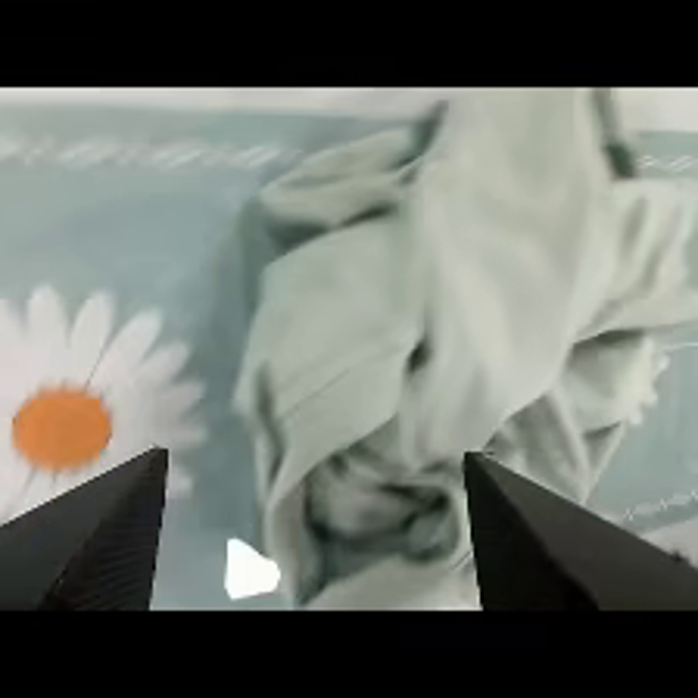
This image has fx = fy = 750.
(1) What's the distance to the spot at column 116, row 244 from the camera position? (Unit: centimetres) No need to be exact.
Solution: 29 centimeters
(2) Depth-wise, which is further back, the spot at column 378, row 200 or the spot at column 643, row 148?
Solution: the spot at column 643, row 148
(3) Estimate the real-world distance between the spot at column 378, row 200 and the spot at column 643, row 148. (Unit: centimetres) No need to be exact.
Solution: 19 centimeters
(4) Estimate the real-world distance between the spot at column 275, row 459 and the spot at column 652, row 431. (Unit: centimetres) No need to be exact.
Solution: 29 centimeters
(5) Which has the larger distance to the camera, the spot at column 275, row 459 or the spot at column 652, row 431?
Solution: the spot at column 652, row 431
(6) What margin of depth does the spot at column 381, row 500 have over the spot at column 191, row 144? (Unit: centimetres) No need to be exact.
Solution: 6 centimeters
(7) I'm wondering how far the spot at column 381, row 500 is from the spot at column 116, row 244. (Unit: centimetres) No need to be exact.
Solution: 17 centimeters
